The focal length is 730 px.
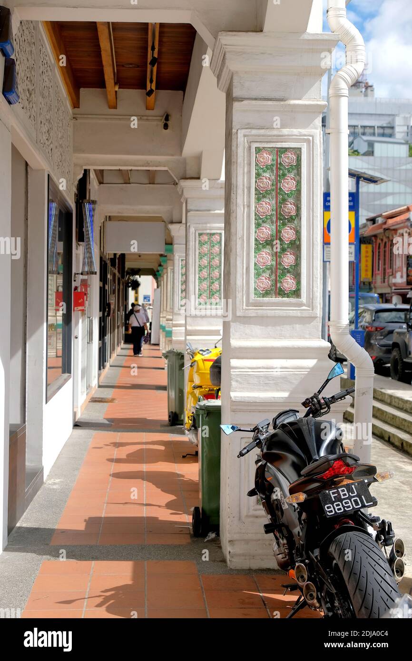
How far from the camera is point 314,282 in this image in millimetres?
4434

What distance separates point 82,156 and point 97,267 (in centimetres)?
343

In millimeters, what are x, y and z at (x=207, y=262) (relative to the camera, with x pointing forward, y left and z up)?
(9461, -22, 886)

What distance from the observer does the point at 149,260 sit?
30.6m

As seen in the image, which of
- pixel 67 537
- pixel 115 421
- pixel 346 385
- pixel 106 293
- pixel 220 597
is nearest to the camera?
pixel 220 597

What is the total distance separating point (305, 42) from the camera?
4.30 meters

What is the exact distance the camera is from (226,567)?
14.1 feet

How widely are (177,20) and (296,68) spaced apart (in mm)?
802

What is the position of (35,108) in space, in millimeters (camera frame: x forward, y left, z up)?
(5504, 1288, 1676)

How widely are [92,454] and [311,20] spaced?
5.04m

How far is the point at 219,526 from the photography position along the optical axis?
4.93 metres

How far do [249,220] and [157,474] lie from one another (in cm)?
330

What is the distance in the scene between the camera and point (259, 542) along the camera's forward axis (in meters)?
4.30

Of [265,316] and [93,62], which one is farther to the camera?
[93,62]

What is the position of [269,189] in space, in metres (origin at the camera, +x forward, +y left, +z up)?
(4.39, -0.39, 0.85)

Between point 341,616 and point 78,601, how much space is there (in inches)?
60.9

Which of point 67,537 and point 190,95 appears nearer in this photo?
point 67,537

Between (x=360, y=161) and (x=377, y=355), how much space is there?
46754mm

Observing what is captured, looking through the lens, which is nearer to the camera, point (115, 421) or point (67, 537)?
point (67, 537)

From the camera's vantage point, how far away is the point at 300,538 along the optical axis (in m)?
3.14

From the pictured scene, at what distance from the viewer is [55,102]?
6836mm

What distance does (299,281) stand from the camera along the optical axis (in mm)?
4438

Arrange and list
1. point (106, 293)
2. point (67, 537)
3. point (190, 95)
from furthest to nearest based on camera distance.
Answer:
point (106, 293) → point (190, 95) → point (67, 537)
